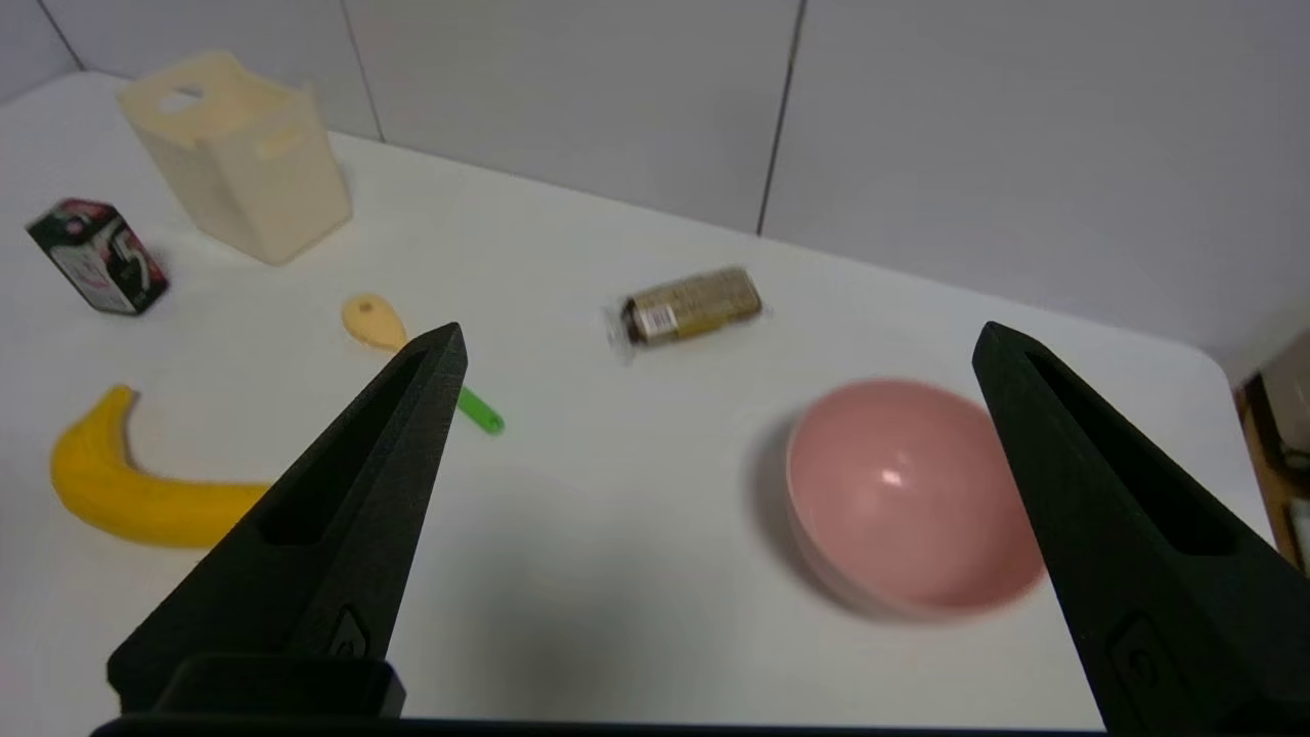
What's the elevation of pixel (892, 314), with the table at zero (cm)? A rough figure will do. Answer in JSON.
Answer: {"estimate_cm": 0}
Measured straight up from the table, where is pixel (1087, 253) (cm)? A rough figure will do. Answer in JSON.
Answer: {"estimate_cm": 6}
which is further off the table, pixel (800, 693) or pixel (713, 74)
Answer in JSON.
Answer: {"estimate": "pixel (713, 74)"}
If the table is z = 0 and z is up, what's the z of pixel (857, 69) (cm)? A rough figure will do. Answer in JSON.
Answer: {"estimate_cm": 17}
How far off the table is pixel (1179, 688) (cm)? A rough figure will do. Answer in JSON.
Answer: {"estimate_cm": 31}
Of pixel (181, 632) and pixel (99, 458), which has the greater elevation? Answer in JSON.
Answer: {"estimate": "pixel (181, 632)"}
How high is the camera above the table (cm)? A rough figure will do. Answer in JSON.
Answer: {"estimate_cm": 38}
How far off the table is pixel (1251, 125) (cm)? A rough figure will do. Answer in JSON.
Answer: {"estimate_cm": 18}
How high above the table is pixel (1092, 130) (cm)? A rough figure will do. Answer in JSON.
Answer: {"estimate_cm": 16}
